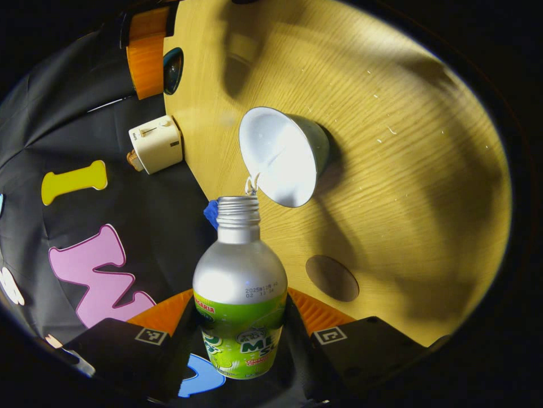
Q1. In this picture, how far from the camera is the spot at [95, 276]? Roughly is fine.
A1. around 0.25 meters

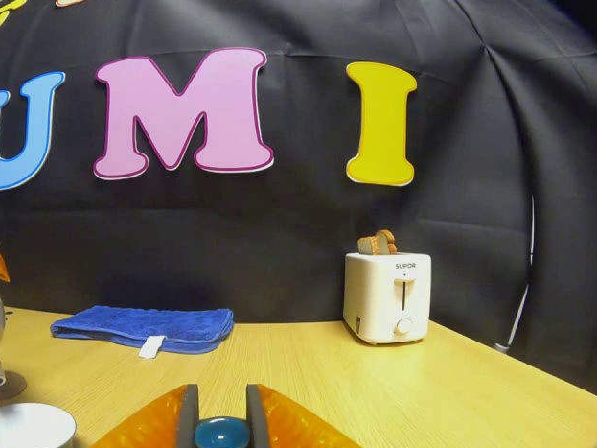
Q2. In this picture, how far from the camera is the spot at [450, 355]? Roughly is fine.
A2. around 0.41 meters

